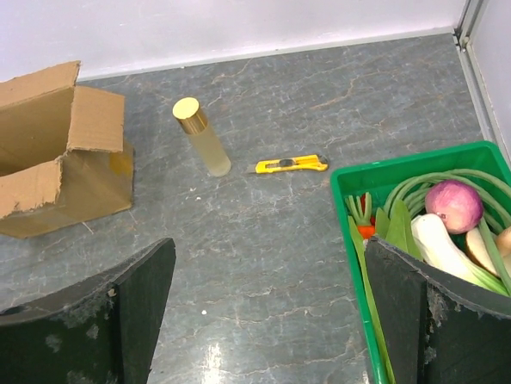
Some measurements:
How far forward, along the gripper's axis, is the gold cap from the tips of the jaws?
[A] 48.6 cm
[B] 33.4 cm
B
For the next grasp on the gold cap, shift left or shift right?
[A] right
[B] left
B
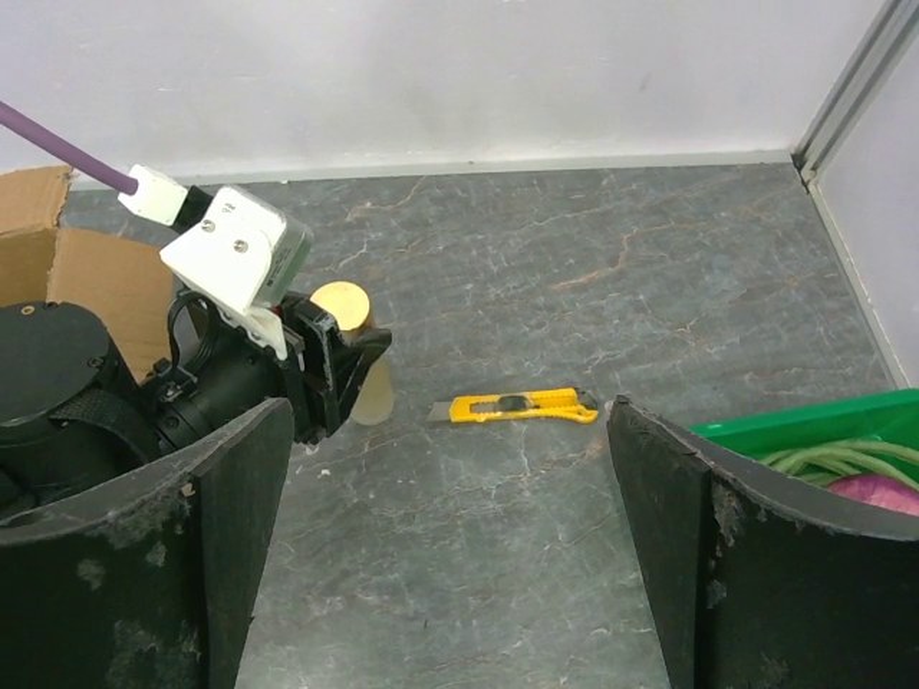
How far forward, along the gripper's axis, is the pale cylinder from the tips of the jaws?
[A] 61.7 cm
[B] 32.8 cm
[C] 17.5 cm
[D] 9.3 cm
C
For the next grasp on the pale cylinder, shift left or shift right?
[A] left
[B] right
A
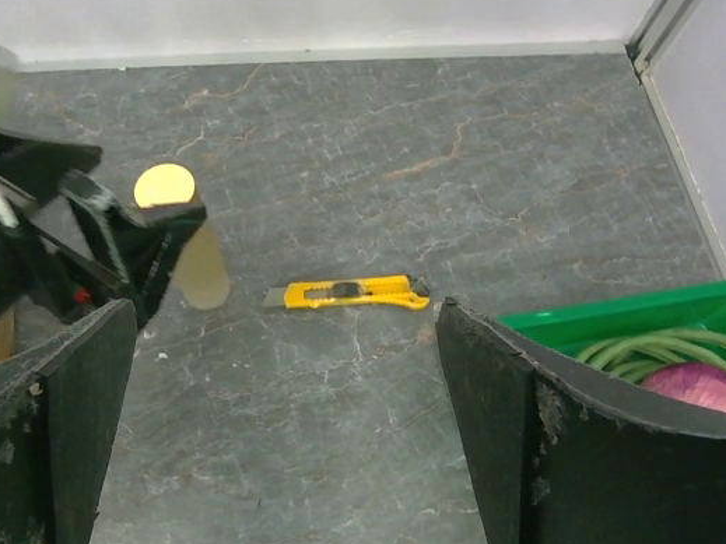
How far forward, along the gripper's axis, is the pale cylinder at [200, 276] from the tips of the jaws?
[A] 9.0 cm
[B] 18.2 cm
B
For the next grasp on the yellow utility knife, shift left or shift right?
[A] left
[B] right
B
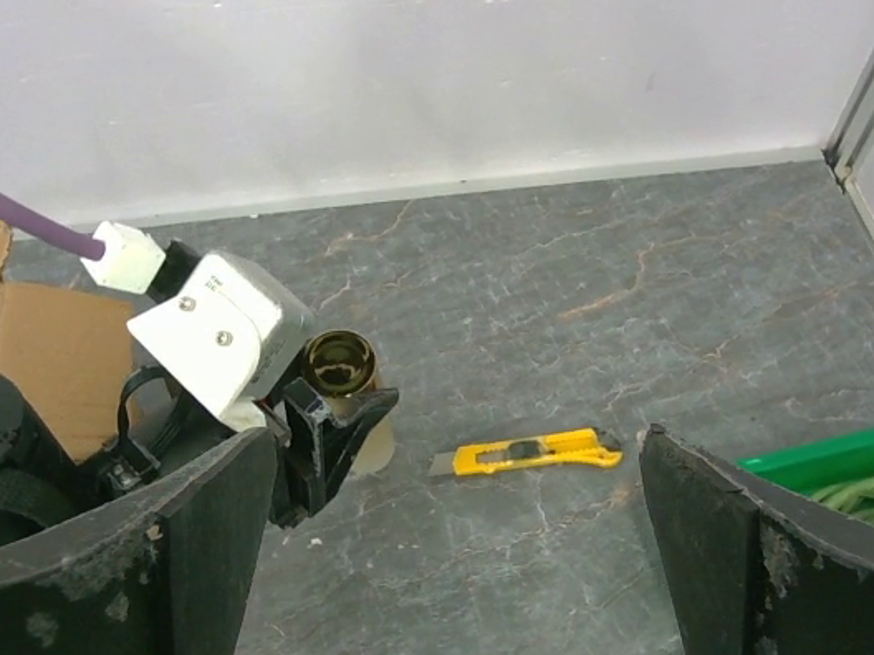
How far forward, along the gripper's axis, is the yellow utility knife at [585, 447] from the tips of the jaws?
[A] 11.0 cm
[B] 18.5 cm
B
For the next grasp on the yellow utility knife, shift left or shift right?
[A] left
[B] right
B
